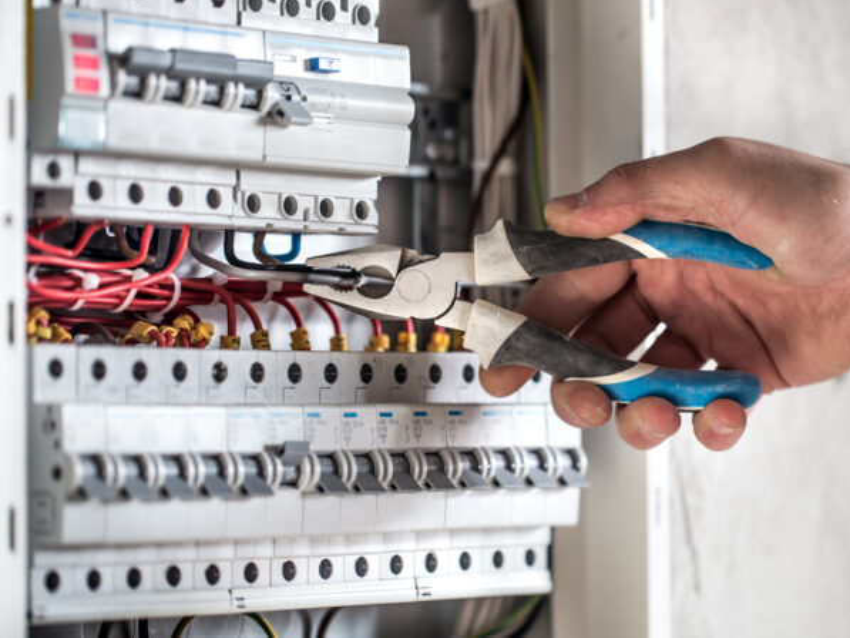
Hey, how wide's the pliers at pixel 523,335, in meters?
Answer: 0.049 m
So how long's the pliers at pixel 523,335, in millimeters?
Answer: 169 mm
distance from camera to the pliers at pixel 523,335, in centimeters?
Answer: 67.3 cm
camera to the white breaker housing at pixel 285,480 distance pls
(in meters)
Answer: 0.635 m
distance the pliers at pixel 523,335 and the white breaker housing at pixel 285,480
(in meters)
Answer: 0.102 m
